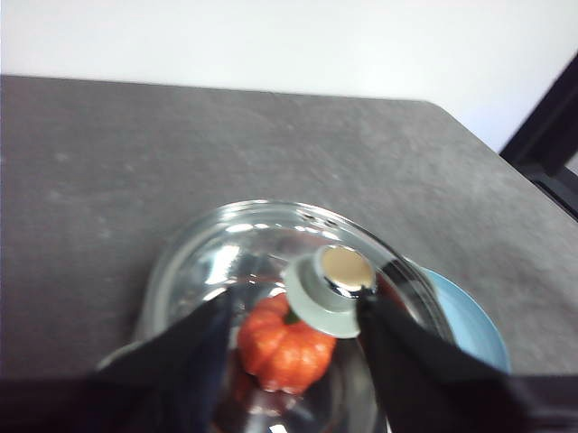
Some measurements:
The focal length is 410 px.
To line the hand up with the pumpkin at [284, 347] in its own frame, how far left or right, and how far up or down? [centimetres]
The gripper should go 0.8 centimetres left and 12.5 centimetres down.
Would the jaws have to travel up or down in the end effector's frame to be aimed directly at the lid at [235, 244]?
In the gripper frame, the vertical direction toward the lid at [235, 244] is down.
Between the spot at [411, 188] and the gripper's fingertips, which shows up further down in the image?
The gripper's fingertips are further down in the image.
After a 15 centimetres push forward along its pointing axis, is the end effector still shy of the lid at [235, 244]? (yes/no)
yes
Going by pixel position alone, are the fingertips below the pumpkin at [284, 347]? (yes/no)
No.
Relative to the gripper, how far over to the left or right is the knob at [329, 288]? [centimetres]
Looks like 2.1 centimetres right.
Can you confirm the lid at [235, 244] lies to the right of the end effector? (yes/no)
no
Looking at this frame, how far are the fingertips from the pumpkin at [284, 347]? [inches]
7.2 inches.
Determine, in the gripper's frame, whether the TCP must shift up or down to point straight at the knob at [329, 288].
In gripper coordinates, pointing straight at the knob at [329, 288] requires the gripper to move down.
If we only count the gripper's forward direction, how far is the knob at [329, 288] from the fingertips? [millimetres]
About 113 millimetres.
